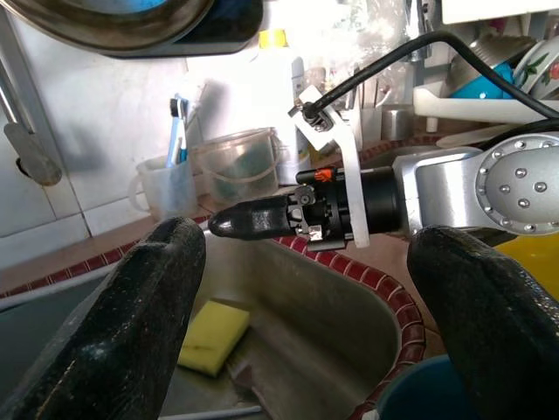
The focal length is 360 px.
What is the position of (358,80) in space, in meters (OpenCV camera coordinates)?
(0.044, -0.074, 0.205)

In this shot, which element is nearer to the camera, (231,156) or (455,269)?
(455,269)

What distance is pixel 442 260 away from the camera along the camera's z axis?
86 millimetres

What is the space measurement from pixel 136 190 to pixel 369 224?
0.366 meters

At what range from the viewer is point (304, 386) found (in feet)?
1.321

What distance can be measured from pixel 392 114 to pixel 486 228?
57.5cm

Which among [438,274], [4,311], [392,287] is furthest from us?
[4,311]

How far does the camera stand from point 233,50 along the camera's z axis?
0.533m

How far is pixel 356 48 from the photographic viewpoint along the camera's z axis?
0.596 m

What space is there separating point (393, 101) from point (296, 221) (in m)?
0.607

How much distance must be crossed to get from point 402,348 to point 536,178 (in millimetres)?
145

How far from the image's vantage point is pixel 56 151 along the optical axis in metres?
0.423

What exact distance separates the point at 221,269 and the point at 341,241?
0.929ft

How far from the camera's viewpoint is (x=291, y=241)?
0.414m

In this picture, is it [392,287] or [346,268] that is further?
[346,268]

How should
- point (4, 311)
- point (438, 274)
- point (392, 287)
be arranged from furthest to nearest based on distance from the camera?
point (4, 311) → point (392, 287) → point (438, 274)

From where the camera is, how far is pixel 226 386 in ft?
1.380

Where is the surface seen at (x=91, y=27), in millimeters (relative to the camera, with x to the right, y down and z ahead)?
(-204, -192, 374)

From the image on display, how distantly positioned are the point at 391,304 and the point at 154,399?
0.269 m

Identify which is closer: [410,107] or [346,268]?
[346,268]

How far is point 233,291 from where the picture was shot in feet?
1.673

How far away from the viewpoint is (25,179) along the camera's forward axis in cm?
41.0

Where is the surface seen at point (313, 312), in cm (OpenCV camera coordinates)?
(3.6, 12.3, 41.1)
